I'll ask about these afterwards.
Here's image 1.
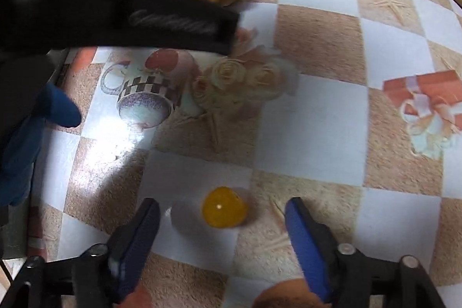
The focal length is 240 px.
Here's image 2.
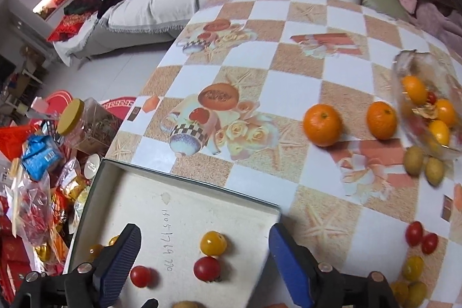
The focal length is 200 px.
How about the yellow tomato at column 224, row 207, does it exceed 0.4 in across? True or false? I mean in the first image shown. True
